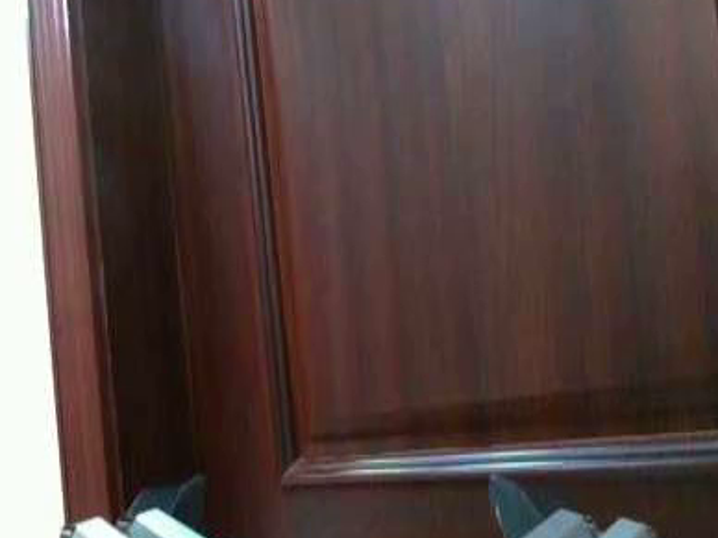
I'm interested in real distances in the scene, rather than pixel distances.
distance from pixel (150, 176) to pixel (121, 352)	13.9 cm
pixel (326, 468) camera distance	52.0 cm
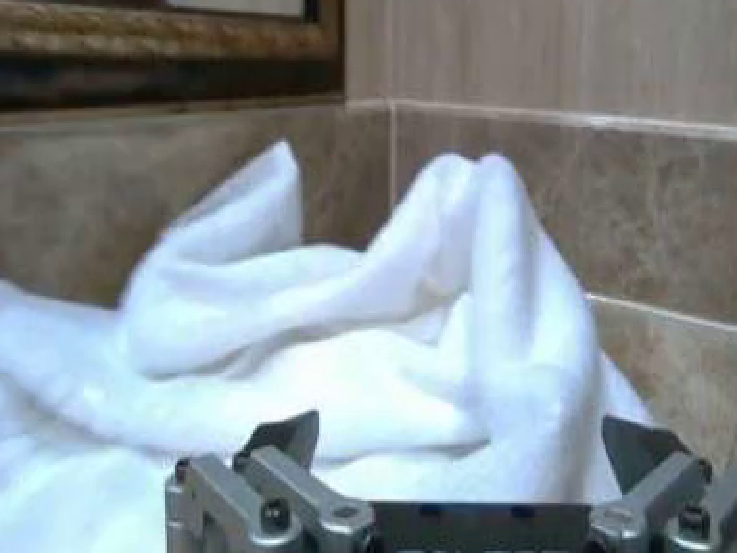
distance from pixel (212, 206) to pixel (599, 254)	28.9 cm
pixel (707, 143) camera distance	42.0 cm
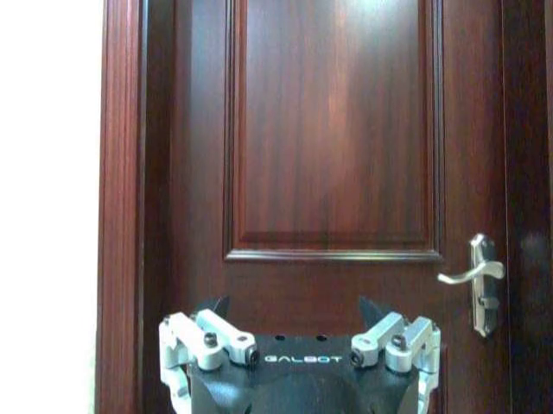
distance from pixel (462, 108) to pixel (439, 53)	8.8 cm
pixel (104, 59) camera distance	43.2 cm
